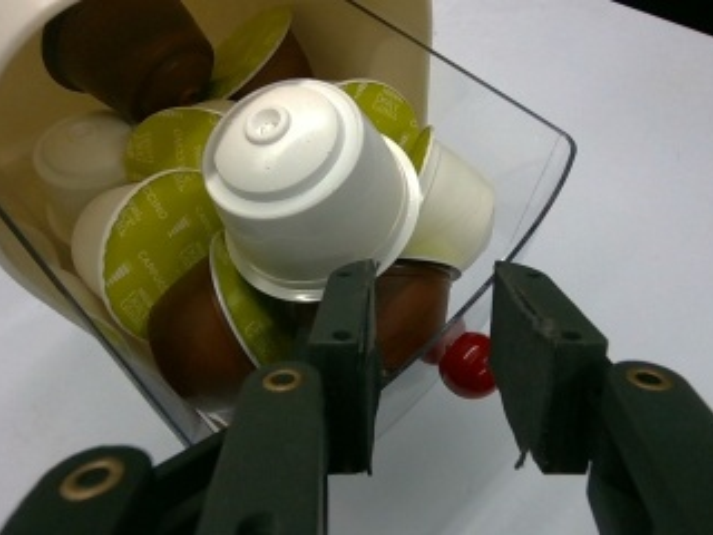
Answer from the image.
**Give the depth of the spot at (170,326) relative to the camera. Reply in plain English.**
The depth of the spot at (170,326) is 12 centimetres.

**I need to know which is nearer the camera, the spot at (437,491) or the spot at (627,65). Reply in plain English.**
Of the two, the spot at (437,491) and the spot at (627,65), the one nearest the camera is the spot at (437,491).

**How much distance lies between the spot at (170,326) and the spot at (578,61), point to point? Reply in plain English.**
The spot at (578,61) lies at a distance from the spot at (170,326) of about 42 centimetres.

**Length of the straight line joining the spot at (362,166) and the spot at (437,491)? Reply in plain English.**
The actual distance between the spot at (362,166) and the spot at (437,491) is close to 18 centimetres.

**Compute the norm of the vector from the spot at (627,65) to the spot at (709,348). Reply in plain English.**
distance from the spot at (627,65) to the spot at (709,348) is roughly 27 centimetres

